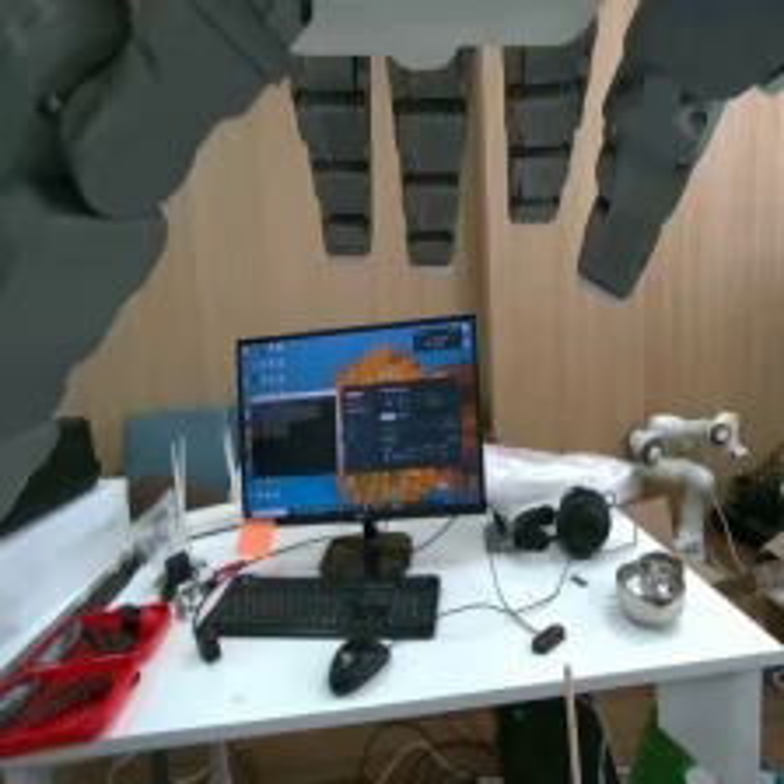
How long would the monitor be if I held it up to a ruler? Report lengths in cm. ~52.2 centimetres
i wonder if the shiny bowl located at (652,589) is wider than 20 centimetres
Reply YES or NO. NO
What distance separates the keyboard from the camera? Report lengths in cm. ~88.1 centimetres
